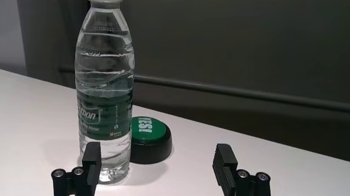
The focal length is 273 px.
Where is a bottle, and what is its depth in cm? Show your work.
Position in the image: (104, 79)
Edges: (75, 80), (132, 80)
Apparent size = 132 - 75 = 57 px
Physical size ≈ 6.0 cm
Distance from the camera = focal length * physical size / apparent size = 273 * 6.0 / 57 = 28.7 cm
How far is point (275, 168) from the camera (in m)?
0.384
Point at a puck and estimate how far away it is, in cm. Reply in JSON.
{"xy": [148, 134], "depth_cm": 37.4}
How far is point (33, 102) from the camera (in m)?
0.509
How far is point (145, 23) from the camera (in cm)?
87.8
